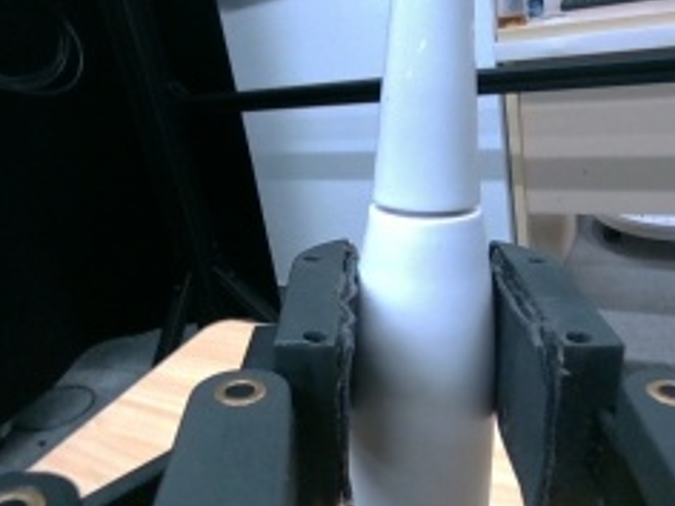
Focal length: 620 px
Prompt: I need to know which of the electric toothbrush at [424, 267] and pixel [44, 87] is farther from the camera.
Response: pixel [44, 87]

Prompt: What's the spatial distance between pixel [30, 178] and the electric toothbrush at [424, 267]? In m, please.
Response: 1.46

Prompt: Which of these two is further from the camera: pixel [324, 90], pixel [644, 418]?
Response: pixel [324, 90]

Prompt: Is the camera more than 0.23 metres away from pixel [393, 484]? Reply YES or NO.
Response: NO

